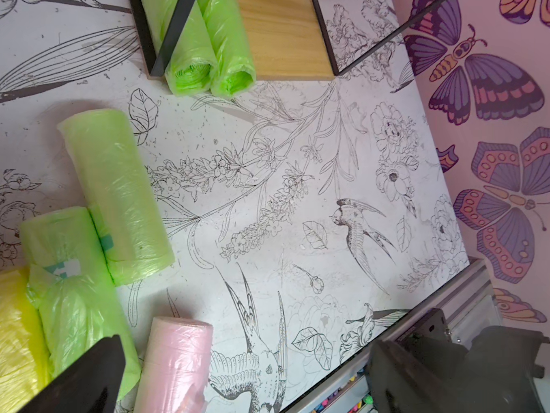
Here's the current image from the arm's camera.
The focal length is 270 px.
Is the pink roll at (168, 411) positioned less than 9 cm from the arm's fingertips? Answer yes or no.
No.
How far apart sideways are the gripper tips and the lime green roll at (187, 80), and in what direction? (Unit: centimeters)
left 6.3
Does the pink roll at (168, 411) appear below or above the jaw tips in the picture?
Below.
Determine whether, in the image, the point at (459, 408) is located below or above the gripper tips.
Below.
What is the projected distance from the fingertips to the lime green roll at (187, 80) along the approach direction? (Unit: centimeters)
23.7
